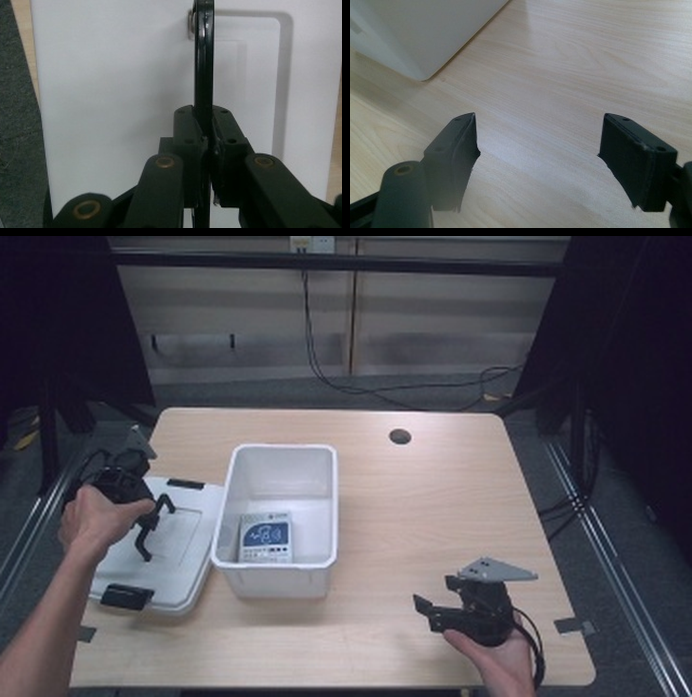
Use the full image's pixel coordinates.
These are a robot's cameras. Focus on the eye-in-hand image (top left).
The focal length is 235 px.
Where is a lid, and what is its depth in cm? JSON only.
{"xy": [111, 89], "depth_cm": 16.9}
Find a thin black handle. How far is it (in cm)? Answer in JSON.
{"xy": [203, 62], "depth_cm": 8.9}
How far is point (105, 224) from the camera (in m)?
0.053
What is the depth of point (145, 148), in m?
0.179
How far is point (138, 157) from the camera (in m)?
0.180
